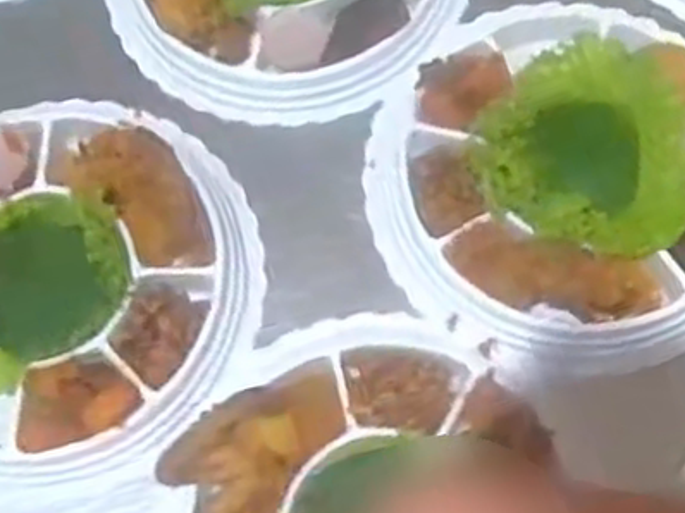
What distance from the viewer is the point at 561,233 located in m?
0.580

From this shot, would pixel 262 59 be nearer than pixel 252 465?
No

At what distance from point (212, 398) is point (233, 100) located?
182mm

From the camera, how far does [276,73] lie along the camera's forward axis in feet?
2.107

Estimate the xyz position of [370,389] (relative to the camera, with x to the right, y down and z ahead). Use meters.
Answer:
(0.015, 0.069, 0.569)

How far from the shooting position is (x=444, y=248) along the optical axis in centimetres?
59.0

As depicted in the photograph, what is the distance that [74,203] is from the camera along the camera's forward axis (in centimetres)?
60.5

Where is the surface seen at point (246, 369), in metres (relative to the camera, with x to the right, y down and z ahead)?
(-0.050, 0.059, 0.580)

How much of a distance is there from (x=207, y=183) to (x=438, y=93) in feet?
0.464

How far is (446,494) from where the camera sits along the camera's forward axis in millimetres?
420

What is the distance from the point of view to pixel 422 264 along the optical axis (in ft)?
1.964

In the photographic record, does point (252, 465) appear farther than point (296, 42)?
No

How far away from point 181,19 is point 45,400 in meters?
0.237

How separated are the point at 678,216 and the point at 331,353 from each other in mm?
205

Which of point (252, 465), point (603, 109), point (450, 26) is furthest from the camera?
point (450, 26)

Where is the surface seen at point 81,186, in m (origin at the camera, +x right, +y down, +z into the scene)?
(-0.147, -0.040, 0.613)

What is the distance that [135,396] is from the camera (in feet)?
1.839

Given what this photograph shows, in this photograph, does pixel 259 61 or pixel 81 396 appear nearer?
pixel 81 396

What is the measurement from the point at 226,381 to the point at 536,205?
0.191 m

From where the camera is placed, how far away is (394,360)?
57.6 centimetres

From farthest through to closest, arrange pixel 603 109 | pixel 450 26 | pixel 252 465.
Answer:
1. pixel 450 26
2. pixel 603 109
3. pixel 252 465

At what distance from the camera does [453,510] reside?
0.416 m

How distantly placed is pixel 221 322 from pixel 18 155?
0.148 metres
